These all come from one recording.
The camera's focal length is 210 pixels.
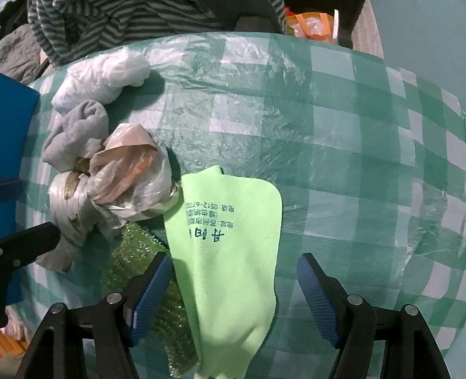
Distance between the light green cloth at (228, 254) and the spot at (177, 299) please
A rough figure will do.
Approximately 2 inches.
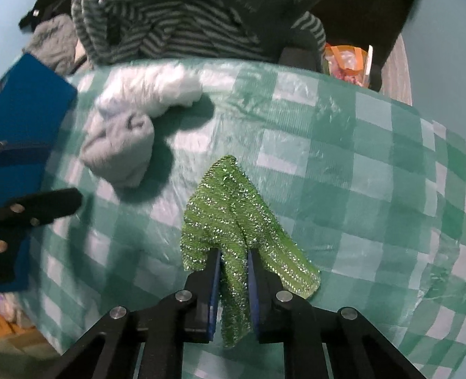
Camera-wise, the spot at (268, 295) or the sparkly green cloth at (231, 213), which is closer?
The spot at (268, 295).
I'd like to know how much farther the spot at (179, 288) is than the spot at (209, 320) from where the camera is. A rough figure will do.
Approximately 3 inches.
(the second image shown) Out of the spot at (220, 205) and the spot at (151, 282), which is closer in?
The spot at (220, 205).
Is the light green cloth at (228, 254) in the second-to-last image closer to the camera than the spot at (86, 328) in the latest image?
Yes.
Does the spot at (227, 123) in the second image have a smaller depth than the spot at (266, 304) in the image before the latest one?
No.
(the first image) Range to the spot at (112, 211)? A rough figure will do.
Approximately 5 inches.
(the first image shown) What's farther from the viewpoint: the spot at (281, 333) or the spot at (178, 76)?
The spot at (178, 76).
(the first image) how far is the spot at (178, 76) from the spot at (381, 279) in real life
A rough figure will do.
Approximately 8 inches.
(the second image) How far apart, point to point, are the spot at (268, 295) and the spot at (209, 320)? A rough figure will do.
Approximately 1 inch.
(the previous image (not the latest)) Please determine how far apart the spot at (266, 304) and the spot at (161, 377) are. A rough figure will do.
Approximately 5 inches.
